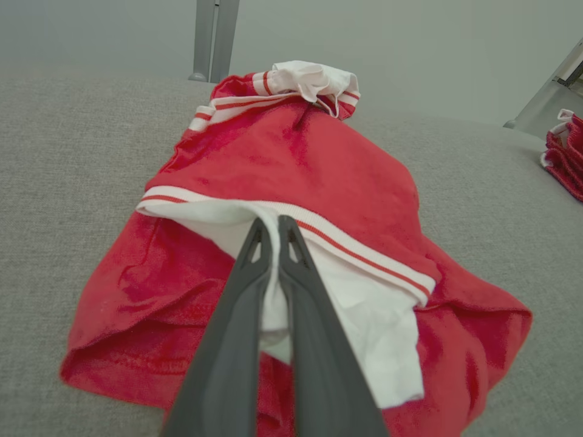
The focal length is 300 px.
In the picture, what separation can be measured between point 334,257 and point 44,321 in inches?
5.17

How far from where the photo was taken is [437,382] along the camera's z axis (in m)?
0.129

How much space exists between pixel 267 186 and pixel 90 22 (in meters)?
0.577

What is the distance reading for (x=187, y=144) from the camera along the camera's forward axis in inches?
6.88

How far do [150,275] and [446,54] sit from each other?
86.6cm

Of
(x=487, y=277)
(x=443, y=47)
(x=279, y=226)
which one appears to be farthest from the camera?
(x=443, y=47)

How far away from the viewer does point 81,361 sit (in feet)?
0.360

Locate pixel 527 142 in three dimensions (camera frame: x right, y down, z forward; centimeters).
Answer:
(36.3, -11.8, 46.9)

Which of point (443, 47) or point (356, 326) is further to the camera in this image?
point (443, 47)

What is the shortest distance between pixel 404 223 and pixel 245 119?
0.131 metres

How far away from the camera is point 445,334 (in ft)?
0.479

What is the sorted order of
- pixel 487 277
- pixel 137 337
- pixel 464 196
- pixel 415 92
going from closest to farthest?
pixel 137 337 → pixel 487 277 → pixel 464 196 → pixel 415 92

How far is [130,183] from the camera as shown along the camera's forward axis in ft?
0.580

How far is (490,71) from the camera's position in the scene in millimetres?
813

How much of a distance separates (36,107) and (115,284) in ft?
0.615

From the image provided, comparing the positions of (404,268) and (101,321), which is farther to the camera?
(404,268)

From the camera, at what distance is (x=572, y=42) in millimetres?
807

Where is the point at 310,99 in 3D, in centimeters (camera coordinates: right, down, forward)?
(1.5, -9.8, 24.0)

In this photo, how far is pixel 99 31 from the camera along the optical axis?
1.600 ft

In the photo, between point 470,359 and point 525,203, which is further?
point 525,203

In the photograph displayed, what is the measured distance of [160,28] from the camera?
516 millimetres

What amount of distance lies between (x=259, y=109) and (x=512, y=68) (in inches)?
36.81

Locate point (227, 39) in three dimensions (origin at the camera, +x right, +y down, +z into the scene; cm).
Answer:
(-12.8, -36.2, 56.5)
